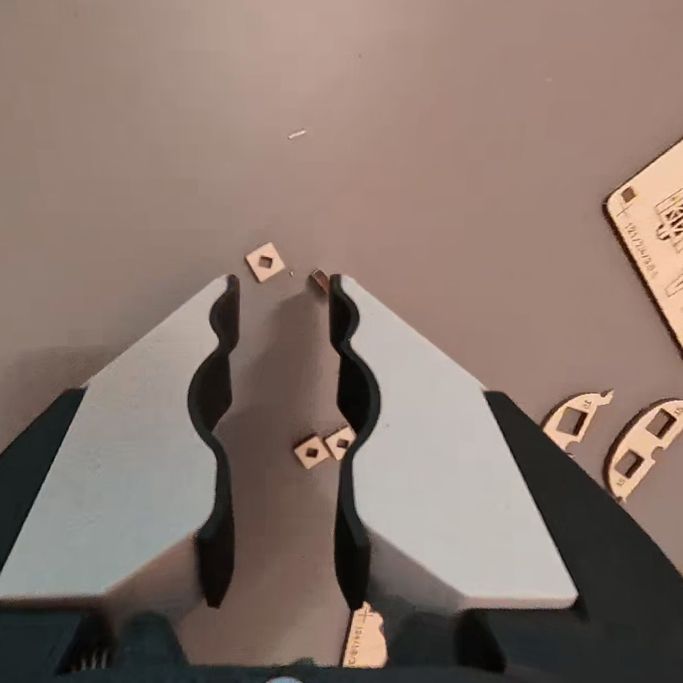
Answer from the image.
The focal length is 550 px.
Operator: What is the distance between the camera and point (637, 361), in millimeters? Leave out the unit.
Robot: 213
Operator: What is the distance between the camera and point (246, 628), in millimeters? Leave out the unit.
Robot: 203
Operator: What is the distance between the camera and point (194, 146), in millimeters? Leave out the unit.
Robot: 155
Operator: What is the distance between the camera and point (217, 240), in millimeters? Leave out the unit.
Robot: 163
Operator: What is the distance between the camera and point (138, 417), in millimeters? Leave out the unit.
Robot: 85
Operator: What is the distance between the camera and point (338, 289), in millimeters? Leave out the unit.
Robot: 125
